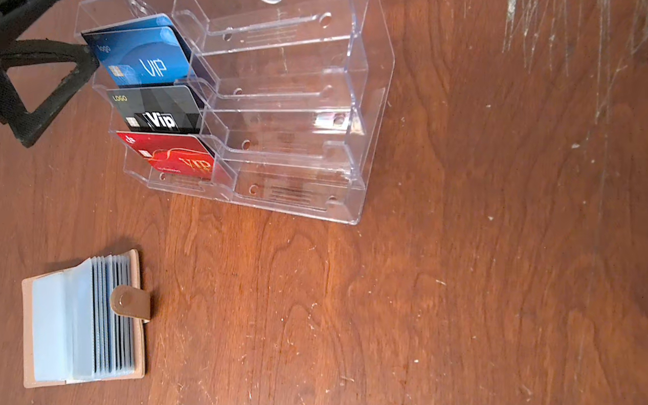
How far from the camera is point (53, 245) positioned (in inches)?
13.14

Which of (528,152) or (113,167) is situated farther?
(113,167)

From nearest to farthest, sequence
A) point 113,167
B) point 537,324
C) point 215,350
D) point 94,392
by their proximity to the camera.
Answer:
point 537,324 → point 215,350 → point 94,392 → point 113,167

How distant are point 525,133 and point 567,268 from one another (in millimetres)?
66

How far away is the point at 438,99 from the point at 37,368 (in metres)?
0.406

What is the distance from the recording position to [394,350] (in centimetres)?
20.6

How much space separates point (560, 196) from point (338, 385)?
0.487 ft

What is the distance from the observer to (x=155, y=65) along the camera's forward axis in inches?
8.10

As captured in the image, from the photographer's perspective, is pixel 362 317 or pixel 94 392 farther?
pixel 94 392

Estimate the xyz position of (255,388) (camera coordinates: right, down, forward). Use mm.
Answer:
(-48, 121, 226)

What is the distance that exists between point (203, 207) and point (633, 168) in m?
0.246

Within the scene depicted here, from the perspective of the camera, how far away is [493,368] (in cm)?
19.1

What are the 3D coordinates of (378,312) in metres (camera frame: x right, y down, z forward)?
(0.030, 0.062, 0.213)

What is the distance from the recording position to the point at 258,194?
253 millimetres

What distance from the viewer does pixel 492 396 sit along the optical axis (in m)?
0.188

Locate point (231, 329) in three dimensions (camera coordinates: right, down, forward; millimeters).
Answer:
(-69, 87, 240)

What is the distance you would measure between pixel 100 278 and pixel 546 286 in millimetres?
303

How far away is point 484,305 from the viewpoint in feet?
0.652

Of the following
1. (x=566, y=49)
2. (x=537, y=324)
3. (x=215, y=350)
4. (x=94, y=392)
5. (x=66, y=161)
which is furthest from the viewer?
(x=66, y=161)

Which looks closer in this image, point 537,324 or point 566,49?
point 537,324

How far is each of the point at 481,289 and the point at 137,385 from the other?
26.6 centimetres

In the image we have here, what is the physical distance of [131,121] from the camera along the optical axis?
0.242 meters

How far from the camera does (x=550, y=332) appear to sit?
0.189 metres
